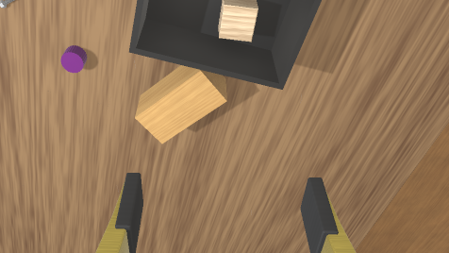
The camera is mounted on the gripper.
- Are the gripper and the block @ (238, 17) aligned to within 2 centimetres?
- no
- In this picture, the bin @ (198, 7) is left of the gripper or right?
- left
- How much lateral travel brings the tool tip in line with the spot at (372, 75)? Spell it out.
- right by seventeen centimetres
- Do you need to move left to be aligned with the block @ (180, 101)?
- yes
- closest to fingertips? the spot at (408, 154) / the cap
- the cap
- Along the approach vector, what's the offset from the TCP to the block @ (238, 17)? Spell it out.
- twenty-four centimetres
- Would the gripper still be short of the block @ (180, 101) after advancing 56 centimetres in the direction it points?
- no
